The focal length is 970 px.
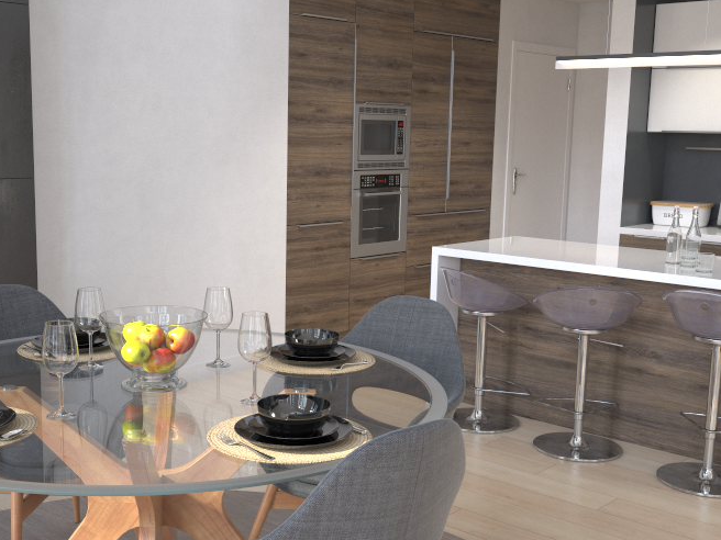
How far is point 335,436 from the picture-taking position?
82.4 inches

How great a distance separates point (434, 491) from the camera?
191 centimetres

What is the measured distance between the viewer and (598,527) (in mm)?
3630

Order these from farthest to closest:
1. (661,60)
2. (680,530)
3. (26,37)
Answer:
1. (661,60)
2. (26,37)
3. (680,530)

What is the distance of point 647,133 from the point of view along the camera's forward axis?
6.44 meters

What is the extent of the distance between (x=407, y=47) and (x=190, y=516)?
4.67 metres

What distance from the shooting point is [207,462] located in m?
1.93

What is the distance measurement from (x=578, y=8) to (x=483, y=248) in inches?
160

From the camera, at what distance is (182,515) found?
8.29 ft

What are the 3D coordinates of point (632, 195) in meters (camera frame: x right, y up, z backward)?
(1.74, 0.47, -6.38)

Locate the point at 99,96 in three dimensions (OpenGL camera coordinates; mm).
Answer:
(-1296, 865, -4800)

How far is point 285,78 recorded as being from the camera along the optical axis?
5768 millimetres

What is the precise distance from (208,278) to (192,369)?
2840 millimetres

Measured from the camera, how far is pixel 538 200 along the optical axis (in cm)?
813

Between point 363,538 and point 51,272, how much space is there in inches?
130

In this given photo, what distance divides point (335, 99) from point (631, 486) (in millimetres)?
3118

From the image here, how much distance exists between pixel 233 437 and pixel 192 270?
3.38 m

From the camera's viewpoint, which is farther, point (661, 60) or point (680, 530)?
point (661, 60)

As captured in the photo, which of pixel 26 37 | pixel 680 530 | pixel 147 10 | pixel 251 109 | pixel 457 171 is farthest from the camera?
pixel 457 171

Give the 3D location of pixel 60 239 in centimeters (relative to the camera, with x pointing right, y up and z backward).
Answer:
(-147, 15, -472)

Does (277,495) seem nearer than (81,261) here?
Yes

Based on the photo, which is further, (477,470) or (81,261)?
(81,261)

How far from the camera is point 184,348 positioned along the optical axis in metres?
2.42
